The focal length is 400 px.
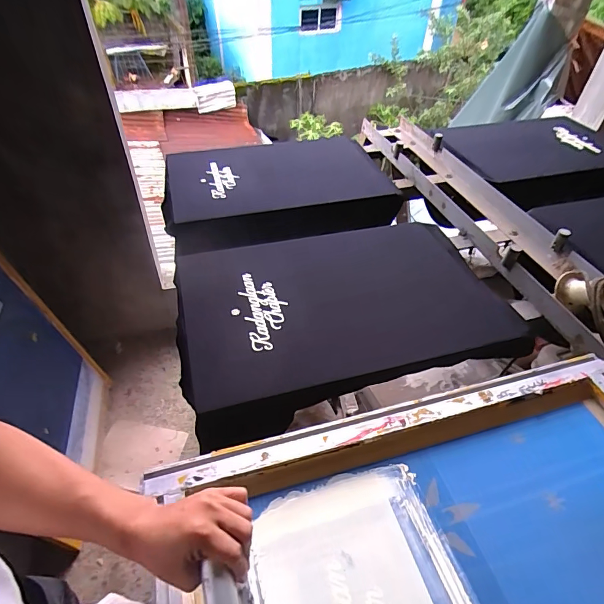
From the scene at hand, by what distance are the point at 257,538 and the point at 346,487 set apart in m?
0.133

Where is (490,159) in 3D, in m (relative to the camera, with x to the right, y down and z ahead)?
(0.827, -0.625, 1.735)

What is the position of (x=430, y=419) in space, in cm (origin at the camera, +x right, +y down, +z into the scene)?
(19.5, 17.8, 59.9)

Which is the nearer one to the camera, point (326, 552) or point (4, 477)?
point (4, 477)

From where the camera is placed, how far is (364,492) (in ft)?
1.766

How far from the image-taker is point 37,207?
1.456m

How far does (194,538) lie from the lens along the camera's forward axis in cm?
35.7

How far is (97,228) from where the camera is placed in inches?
59.44

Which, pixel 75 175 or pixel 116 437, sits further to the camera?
pixel 116 437

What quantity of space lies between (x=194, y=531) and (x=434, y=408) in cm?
39.3

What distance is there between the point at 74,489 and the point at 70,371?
121.5 cm

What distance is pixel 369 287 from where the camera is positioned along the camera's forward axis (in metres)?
1.084

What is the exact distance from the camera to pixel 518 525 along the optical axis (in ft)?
1.670

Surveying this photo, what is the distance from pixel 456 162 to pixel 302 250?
69.6cm

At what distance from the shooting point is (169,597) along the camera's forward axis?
1.403ft

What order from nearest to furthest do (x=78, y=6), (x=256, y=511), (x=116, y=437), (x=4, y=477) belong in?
(x=4, y=477)
(x=256, y=511)
(x=78, y=6)
(x=116, y=437)

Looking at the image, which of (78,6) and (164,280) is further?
(164,280)

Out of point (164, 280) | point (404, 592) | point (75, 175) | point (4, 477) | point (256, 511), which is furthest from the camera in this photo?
point (164, 280)

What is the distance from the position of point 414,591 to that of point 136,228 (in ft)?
4.736

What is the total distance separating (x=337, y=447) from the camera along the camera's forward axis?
568mm

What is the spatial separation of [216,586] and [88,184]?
55.91 inches

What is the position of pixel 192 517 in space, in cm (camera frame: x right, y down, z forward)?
(-10.2, 20.0, 36.7)

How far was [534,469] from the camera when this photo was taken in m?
0.562
